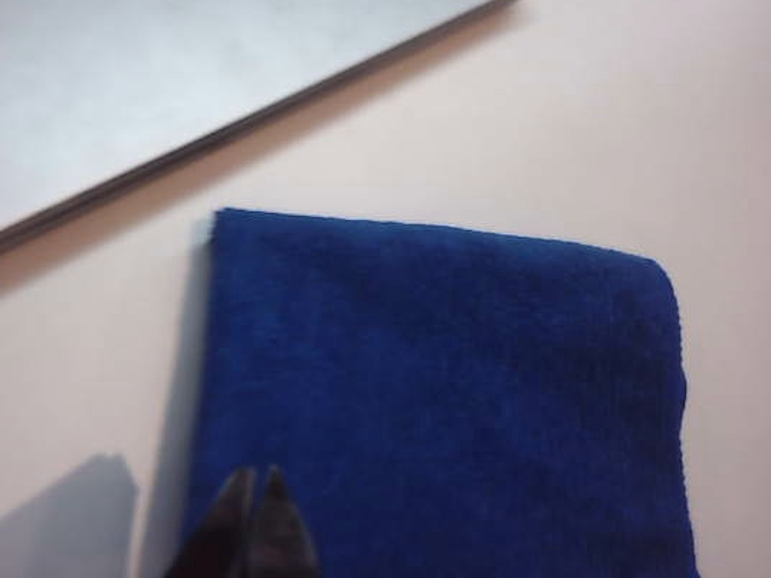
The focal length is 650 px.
| the blue rag at x=462, y=397 fingertip range (m) | 0.106 |
